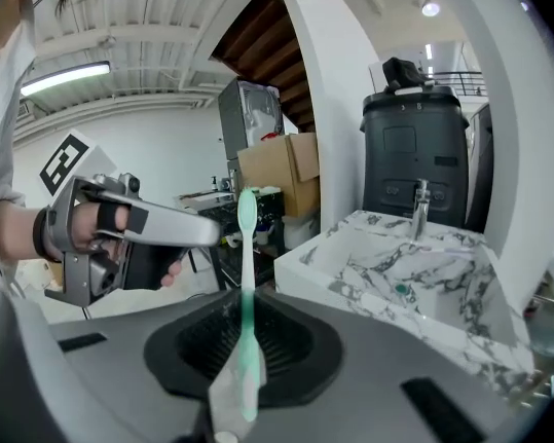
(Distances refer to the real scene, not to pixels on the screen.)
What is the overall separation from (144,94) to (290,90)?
251.6 cm

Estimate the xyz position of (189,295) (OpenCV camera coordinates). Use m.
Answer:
(-0.793, 0.706, 1.226)

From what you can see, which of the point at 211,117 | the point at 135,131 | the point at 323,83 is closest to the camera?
the point at 323,83

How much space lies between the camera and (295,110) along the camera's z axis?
2.33m

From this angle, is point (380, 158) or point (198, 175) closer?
point (380, 158)

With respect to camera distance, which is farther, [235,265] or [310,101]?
[310,101]

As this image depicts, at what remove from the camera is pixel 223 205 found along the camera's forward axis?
0.65 m

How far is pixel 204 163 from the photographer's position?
9.256 feet

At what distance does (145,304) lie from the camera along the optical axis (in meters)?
1.02

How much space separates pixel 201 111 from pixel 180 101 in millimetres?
576

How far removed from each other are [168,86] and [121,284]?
3446 mm

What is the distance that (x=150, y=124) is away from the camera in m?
1.95

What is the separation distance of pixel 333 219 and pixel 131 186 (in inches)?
37.39

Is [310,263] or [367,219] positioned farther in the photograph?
[367,219]

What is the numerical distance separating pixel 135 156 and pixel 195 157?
1.16 m

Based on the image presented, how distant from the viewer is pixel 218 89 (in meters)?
2.17

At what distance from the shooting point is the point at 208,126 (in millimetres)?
2739

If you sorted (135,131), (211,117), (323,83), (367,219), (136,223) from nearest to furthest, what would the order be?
(136,223) < (367,219) < (323,83) < (135,131) < (211,117)

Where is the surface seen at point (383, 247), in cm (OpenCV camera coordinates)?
(34.0, 8.1, 45.4)

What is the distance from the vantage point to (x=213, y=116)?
9.105 ft

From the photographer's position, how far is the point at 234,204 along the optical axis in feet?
2.25

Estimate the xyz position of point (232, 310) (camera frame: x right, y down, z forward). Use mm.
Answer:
(-28, 62, 95)

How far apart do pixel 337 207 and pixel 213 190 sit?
3.630ft
